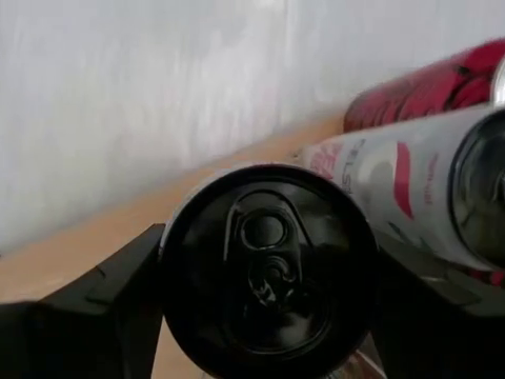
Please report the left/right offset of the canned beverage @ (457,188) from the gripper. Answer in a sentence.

The lateral shift required before the jaws line up with the canned beverage @ (457,188) is 6.4 cm right.

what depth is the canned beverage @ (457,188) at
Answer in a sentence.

The estimated depth of the canned beverage @ (457,188) from the camera is 11.2 cm.

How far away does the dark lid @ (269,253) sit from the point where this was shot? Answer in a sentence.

The z-distance from the camera to the dark lid @ (269,253) is 9.0 cm.

